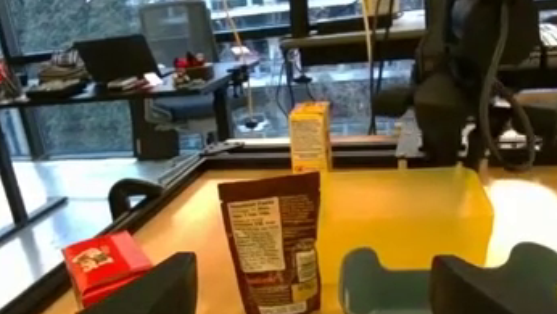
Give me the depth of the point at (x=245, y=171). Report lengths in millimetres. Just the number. 821
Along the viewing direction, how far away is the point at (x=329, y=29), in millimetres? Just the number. 1256
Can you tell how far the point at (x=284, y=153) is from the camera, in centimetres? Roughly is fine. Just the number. 86
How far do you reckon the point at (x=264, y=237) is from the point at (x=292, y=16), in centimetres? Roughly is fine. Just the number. 95
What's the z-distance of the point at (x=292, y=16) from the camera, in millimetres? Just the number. 1272
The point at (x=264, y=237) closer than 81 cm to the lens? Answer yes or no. Yes
